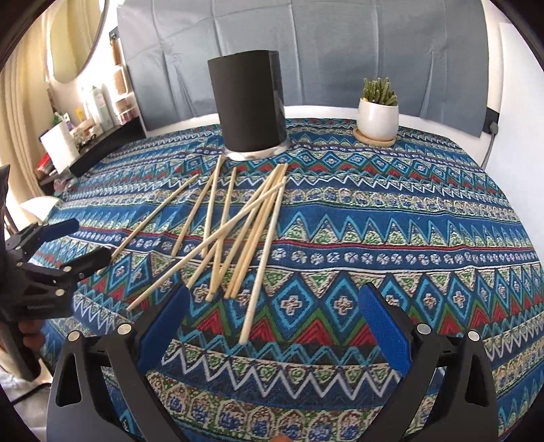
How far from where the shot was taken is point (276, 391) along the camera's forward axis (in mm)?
99

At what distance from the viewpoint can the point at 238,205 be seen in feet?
0.76

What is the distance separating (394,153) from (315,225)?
0.23 m

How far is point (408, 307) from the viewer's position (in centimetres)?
12.4

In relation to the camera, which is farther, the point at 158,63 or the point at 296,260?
the point at 158,63

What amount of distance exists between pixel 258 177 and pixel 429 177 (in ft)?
0.81

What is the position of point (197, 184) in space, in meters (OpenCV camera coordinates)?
(-0.105, -0.059, 0.277)

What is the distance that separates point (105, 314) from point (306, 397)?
0.19 metres

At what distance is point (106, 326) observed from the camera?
0.13 meters

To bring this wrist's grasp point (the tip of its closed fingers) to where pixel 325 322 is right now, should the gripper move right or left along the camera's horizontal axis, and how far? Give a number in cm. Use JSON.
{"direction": "right", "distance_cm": 3.5}

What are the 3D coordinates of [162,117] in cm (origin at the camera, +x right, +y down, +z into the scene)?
(-39.0, -38.7, 59.5)

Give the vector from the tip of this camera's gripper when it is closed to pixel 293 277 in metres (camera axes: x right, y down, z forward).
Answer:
(0.016, 0.003, 0.031)

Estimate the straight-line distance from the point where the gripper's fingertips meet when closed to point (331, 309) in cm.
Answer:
4.6

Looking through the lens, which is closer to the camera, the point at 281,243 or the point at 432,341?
the point at 432,341

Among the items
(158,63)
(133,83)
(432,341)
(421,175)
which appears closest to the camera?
(432,341)

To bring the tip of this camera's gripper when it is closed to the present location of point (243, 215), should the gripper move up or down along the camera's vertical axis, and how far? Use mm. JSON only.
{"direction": "up", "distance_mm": 47}

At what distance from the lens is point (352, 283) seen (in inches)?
5.79

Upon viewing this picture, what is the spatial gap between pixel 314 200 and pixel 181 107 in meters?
0.60

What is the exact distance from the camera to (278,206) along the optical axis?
21.8cm

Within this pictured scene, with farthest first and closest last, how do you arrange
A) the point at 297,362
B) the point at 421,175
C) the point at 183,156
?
the point at 183,156 > the point at 421,175 > the point at 297,362

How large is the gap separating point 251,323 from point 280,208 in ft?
0.40

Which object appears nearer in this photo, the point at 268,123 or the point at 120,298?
the point at 120,298

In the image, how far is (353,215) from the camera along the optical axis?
0.20 meters

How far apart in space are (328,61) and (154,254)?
55.4cm

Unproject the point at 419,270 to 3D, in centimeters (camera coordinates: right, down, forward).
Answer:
(12.6, 3.8, 14.4)

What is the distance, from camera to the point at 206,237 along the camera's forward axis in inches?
7.74

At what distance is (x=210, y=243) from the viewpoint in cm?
19.4
